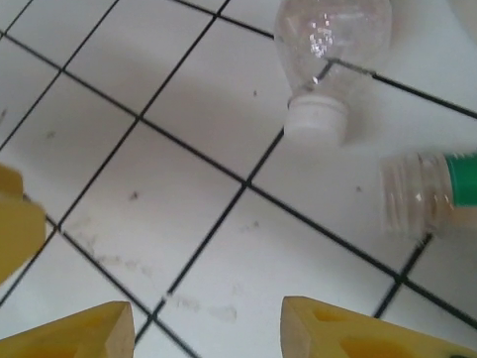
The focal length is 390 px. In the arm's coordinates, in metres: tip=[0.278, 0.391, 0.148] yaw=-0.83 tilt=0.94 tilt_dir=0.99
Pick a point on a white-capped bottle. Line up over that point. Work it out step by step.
White-capped bottle: at (333, 20)
Where the gripper would land: (284, 339)
Gap right in the image: about 0.050 m
Gap up in the image: about 0.151 m
Image right, in the arm's axes = (cos(yaw), sin(yaw)) = (cos(-0.83), sin(-0.83)) = (0.675, -0.738)
Image up, in the arm's axes = (-sin(yaw), cos(yaw)) = (0.738, 0.675)
Move = gap right * image right + gap up * image up = 0.050 * (0.675, -0.738) + 0.151 * (0.738, 0.675) = (0.145, 0.065) m
New position = tip + move = (0.278, 0.391) + (0.145, 0.065) = (0.423, 0.456) m
Distance to move = sqrt(0.145^2 + 0.065^2) = 0.159 m
Lined up before the move (within 0.02 m)? 0.159 >= 0.02, so no
